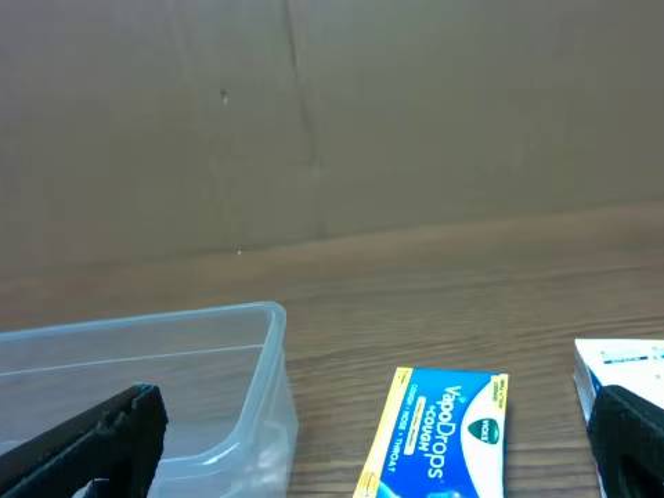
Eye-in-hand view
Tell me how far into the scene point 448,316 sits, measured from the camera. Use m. The scene depth at point 448,316 is 0.430m.
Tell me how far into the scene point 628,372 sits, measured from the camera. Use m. The scene depth at point 628,372 is 0.273m.
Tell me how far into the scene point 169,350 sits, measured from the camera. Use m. The scene depth at point 169,350 is 0.350m.
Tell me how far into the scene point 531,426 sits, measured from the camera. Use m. The scene depth at point 531,426 is 0.298m.
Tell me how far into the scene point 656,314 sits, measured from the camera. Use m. The scene depth at point 656,314 is 0.370m.
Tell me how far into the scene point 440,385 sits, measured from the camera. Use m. The scene depth at point 440,385 is 0.304m.
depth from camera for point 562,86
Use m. Point 562,86 is at a depth of 0.532m.
